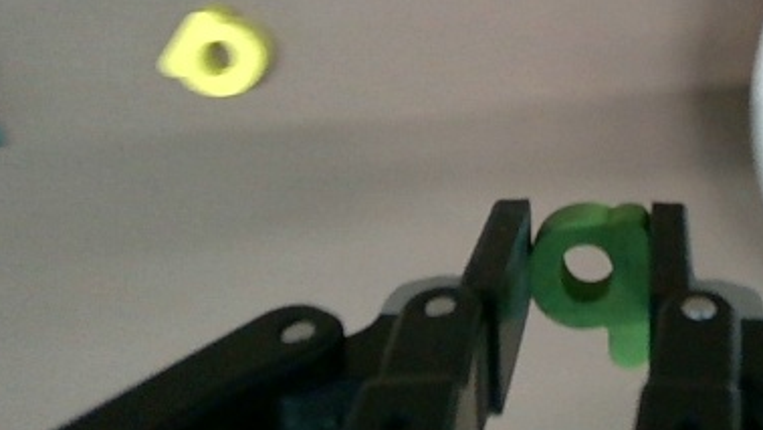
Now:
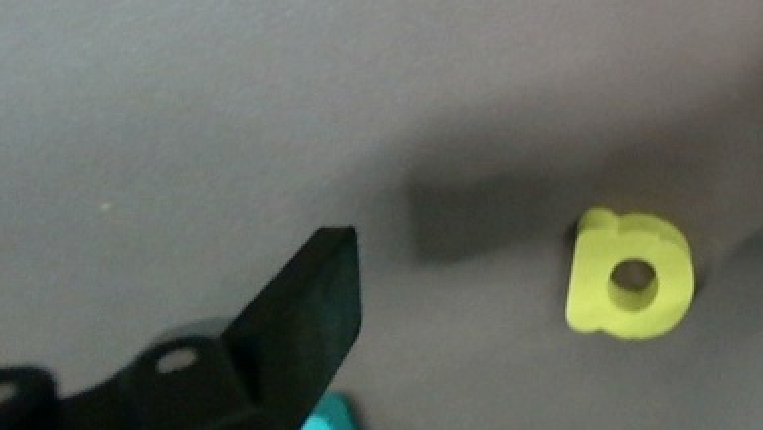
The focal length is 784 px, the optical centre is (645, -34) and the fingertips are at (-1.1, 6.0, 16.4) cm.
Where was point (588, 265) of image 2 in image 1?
[187, 36]
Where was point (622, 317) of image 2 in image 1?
[198, 76]
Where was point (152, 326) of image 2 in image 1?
out of view
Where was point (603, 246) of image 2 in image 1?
[204, 28]
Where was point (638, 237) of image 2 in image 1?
[232, 30]
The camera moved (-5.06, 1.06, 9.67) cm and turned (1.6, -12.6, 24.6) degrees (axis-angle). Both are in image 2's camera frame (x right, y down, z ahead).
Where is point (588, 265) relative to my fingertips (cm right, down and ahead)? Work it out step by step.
In image 1: (187, 36)
Lens distortion: small
Corrected for the turn = (187, 36) rotated by (-1.6, 12.6, -24.6) degrees = (455, 185)
Parallax in x = 455 − 588 = -133 px
Pixels from centre = 455 − 645 = -190 px
Depth = (focal length × move right − pixels from centre × move ahead) ÷ parallax = (784 × (-5.06) − (-190) × 9.67) ÷ (-133) = (-3967.04 − (-1837.3)) ÷ (-133) = -2129.74 ÷ (-133) = 16.0 cm
Right of the camera = (x − centre x) × depth ÷ focal length = (588 − 645) × 16.0 ÷ 784 = -1.2 cm
Down from the camera = (y − centre y) × depth ÷ focal length = (265 − (-34)) × 16.0 ÷ 784 = 6.1 cm
From the fingertips = (right, down, depth) − fingertips = (-1.2, 6.1, 16.0) − (-1.1, 6.0, 16.4) = (-0.1, 0.1, -0.4) cm
Between the fingers? yes
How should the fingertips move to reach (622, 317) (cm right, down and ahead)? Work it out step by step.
In image 1: (198, 76)
Lens distortion: small
Corrected for the turn = (198, 76) rotated by (-1.6, 12.6, -24.6) degrees = (478, 216)
Parallax in x = 478 − 622 = -144 px
Pixels from centre = 478 − 645 = -167 px
Depth = (focal length × move right − pixels from centre × move ahead) ÷ parallax = (784 × (-5.06) − (-167) × 9.67) ÷ (-144) = (-3967.04 − (-1614.89)) ÷ (-144) = -2352.15 ÷ (-144) = 16.3 cm
Right of the camera = (x − centre x) × depth ÷ focal length = (622 − 645) × 16.3 ÷ 784 = -0.5 cm
Down from the camera = (y − centre y) × depth ÷ focal length = (317 − (-34)) × 16.3 ÷ 784 = 7.3 cm
From the fingertips = (right, down, depth) − fingertips = (-0.5, 7.3, 16.3) − (-1.1, 6.0, 16.4) = (0.6, 1.3, -0.1) cm
Between the fingers? maybe
